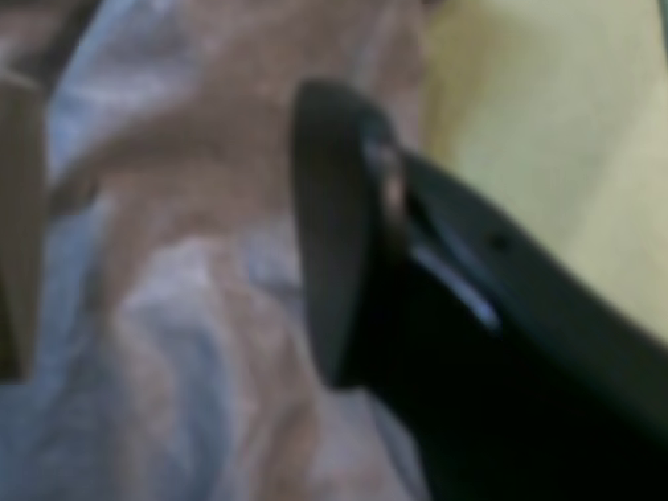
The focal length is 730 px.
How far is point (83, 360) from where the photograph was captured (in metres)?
0.19

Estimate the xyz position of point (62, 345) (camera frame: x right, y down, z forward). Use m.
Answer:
(-0.071, 0.026, 0.184)

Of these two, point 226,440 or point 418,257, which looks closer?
point 418,257

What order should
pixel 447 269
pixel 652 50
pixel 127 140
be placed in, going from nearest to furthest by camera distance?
pixel 447 269 < pixel 127 140 < pixel 652 50

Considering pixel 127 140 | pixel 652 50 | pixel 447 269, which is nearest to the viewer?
pixel 447 269

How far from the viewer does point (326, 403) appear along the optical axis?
199 mm

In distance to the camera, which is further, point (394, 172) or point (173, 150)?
point (173, 150)

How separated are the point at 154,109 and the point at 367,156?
4.45 inches

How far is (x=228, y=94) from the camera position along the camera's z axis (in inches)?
7.71

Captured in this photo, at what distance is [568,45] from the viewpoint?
246 mm

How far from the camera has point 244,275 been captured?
0.21m

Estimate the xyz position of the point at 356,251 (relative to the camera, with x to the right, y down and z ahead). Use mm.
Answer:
(2, 0, 94)

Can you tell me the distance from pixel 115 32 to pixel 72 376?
0.310ft

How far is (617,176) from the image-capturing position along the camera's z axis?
9.03 inches

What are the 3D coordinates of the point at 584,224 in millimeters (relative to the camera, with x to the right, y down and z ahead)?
(67, -8, 223)

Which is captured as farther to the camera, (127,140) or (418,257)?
(127,140)

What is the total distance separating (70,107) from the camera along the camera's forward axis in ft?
0.61

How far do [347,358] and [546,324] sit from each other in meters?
0.03

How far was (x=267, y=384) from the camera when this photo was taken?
0.20 metres

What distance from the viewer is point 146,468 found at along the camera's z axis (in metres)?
0.19

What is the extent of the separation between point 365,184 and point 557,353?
0.101 ft

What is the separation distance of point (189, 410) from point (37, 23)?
13.6 centimetres
